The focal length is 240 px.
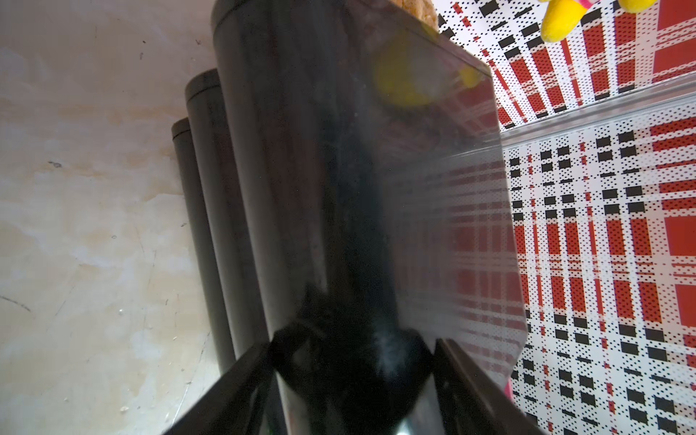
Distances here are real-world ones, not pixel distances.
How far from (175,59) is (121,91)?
1.93 inches

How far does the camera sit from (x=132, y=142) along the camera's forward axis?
0.594 feet

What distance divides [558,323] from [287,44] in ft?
2.447

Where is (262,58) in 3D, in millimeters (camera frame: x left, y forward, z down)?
(28, 79, -48)

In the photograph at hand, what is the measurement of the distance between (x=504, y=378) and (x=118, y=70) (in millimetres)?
316

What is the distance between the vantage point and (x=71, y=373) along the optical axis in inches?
6.01

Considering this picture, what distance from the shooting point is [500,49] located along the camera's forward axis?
43.1 centimetres

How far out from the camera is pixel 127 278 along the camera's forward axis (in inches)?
6.81

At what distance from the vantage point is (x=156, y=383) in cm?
17.9

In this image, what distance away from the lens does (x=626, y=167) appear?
1.652 feet

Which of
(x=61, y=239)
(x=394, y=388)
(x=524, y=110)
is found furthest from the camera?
(x=524, y=110)

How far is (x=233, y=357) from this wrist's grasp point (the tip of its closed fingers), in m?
0.103

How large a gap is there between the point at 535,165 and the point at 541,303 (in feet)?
1.053

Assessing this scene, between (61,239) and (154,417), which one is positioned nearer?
(61,239)

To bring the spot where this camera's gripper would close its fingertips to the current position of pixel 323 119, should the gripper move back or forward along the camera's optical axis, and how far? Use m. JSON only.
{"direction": "back", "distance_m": 0.019}

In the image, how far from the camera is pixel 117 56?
0.179 meters

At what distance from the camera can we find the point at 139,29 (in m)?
0.189

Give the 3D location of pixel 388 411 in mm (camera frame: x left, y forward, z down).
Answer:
(-12, 74, 56)

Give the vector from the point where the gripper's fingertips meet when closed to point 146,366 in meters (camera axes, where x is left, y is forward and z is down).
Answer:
(0.147, 0.081, 0.052)

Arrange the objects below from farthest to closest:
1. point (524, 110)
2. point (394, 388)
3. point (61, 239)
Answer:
point (524, 110) > point (61, 239) > point (394, 388)

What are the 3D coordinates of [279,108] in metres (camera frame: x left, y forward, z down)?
(0.023, 0.078, -0.032)

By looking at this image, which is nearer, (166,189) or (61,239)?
(61,239)

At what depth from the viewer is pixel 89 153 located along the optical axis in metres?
0.165

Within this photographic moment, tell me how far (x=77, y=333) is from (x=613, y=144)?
85.2 centimetres

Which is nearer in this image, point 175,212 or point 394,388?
point 394,388

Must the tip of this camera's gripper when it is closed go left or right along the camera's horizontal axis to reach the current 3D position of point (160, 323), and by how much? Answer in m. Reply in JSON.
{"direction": "left", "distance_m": 0.143}

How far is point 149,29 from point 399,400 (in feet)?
0.935
